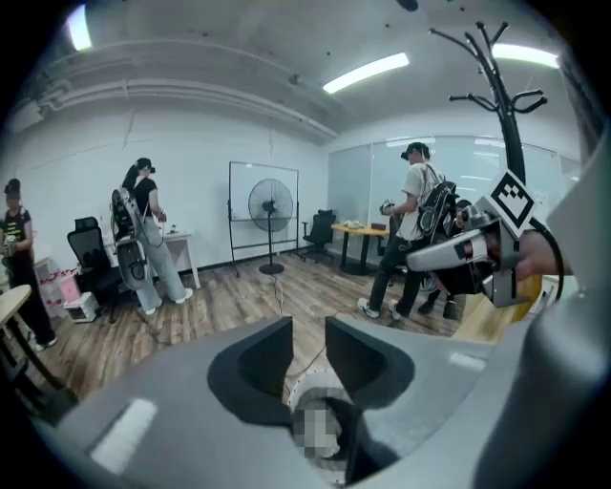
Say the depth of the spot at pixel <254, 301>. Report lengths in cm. About 146 centimetres
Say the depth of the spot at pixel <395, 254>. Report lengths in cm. About 105 centimetres
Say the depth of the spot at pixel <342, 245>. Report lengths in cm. About 315 centimetres
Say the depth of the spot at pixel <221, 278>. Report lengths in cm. About 190 centimetres
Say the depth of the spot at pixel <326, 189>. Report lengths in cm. About 329 centimetres
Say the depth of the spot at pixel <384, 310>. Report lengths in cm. About 134 centimetres
